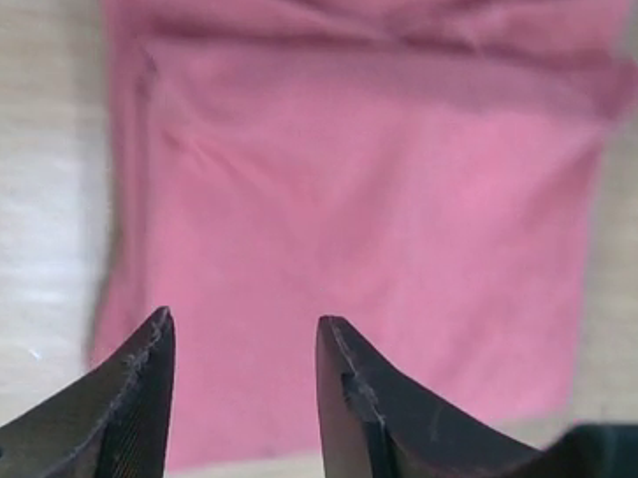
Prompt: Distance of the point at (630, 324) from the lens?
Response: approx. 44.6 centimetres

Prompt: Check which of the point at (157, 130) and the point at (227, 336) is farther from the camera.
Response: the point at (227, 336)

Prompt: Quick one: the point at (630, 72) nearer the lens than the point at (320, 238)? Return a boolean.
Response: false

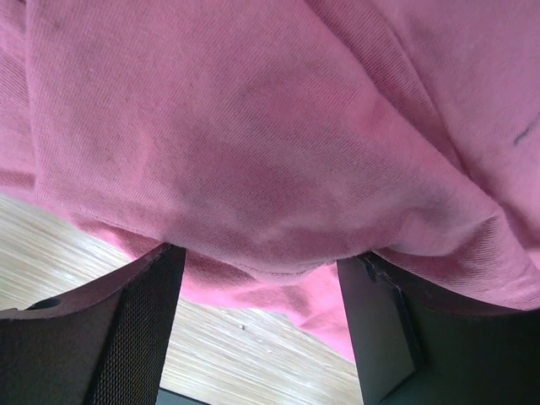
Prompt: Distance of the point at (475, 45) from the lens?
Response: approx. 9.1 centimetres

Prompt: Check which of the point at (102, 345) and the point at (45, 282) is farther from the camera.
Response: the point at (45, 282)

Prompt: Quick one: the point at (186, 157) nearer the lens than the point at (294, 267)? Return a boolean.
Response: true

